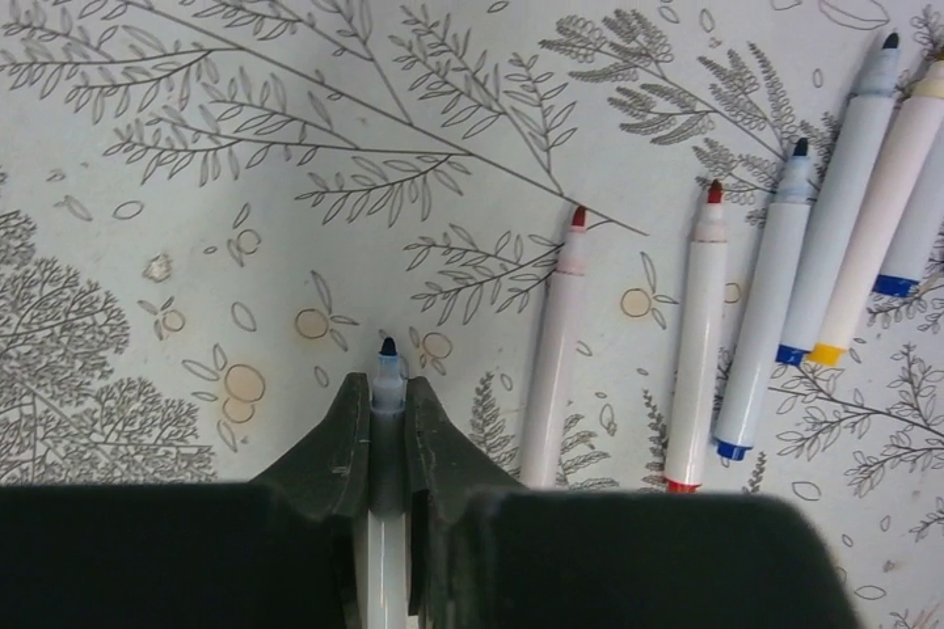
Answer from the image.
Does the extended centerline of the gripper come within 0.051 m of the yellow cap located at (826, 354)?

No.

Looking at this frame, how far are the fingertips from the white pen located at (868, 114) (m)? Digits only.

0.141

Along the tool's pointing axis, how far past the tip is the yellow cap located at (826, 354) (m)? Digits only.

0.010

